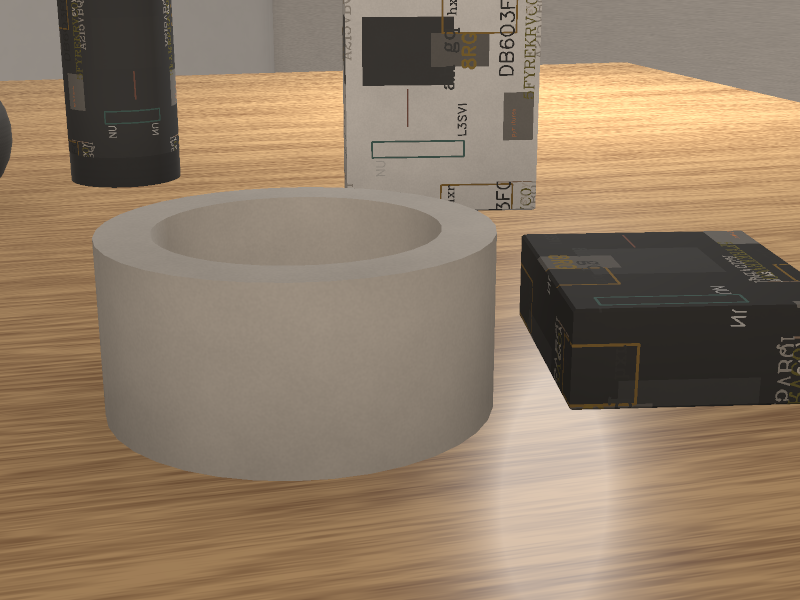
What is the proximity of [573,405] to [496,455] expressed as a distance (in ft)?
0.12

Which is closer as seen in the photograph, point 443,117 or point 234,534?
point 234,534

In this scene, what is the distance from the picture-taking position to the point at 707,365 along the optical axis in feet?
1.05

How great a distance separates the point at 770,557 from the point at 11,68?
11.353ft

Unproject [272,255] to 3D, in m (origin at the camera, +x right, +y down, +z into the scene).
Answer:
(-0.038, -0.013, 0.356)

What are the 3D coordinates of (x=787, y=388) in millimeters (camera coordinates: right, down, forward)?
(104, 24, 323)

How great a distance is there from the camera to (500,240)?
0.50 metres

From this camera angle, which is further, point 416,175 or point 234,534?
point 416,175

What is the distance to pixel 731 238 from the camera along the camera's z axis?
1.264ft

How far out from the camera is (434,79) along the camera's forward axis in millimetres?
532

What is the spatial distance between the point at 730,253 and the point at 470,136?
19.6cm

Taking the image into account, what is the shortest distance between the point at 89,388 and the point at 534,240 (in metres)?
0.14

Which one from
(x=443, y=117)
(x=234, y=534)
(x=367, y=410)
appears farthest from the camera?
(x=443, y=117)

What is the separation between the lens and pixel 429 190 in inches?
21.51

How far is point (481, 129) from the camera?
0.54 m

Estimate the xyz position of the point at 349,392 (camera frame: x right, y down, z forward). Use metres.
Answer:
(-0.012, 0.021, 0.276)

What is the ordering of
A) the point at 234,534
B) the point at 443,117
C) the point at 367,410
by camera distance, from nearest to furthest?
the point at 234,534, the point at 367,410, the point at 443,117

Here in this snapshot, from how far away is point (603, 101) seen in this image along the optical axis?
0.91 m

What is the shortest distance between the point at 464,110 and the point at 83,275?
187 mm

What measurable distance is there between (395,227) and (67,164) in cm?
37.0

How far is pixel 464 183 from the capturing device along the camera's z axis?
547 millimetres

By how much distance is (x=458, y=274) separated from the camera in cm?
28.6
